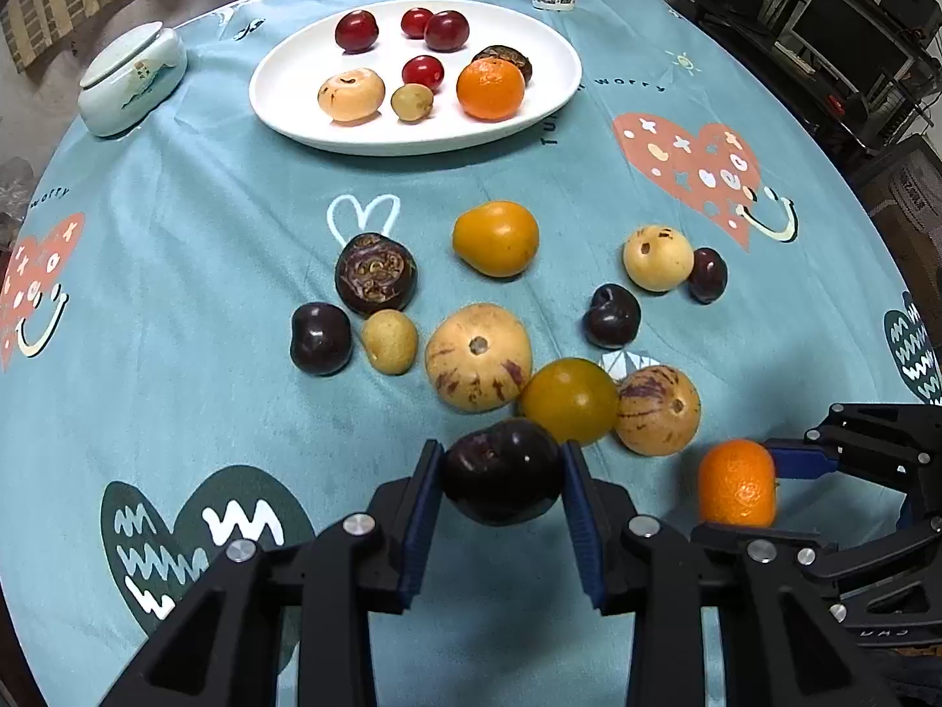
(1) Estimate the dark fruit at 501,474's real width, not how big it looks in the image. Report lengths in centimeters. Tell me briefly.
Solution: My estimate is 3.4 cm.
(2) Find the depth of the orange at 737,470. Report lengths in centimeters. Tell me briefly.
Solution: I'd estimate 13.2 cm.
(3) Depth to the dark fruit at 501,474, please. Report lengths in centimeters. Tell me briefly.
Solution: Approximately 10.4 cm.
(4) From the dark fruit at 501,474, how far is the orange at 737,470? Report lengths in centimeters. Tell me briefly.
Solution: About 9.7 cm apart.
